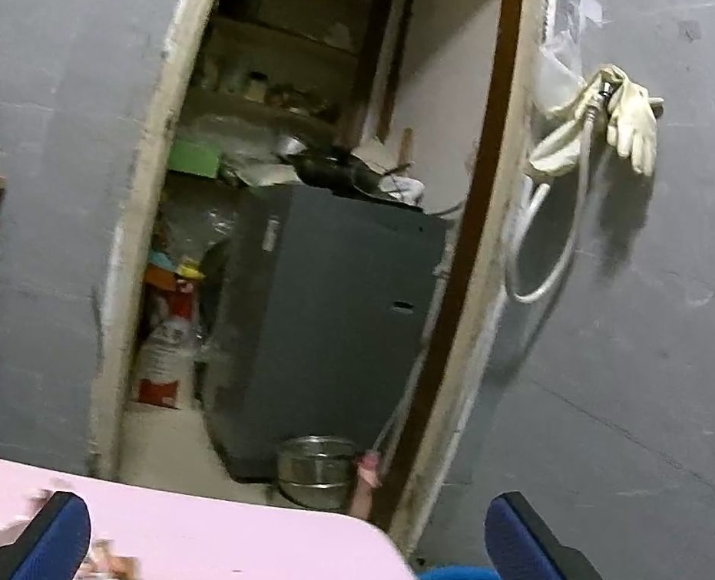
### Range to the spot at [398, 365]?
In this image, the depth of the spot at [398, 365] is roughly 138.0 cm.

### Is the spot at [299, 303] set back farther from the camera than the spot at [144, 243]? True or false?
true

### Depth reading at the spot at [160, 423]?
Relative to the camera, the spot at [160, 423] sits at a depth of 146.8 cm.

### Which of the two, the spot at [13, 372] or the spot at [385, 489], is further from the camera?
Of the spot at [13, 372] and the spot at [385, 489], the one farther from the camera is the spot at [385, 489].

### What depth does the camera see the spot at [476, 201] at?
Relative to the camera, the spot at [476, 201] sits at a depth of 104.9 cm.

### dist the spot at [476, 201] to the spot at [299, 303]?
The real-world distance between the spot at [476, 201] and the spot at [299, 303] is approximately 51.3 cm.

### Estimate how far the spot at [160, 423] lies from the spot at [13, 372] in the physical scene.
The distance from the spot at [13, 372] to the spot at [160, 423] is 91.7 cm.

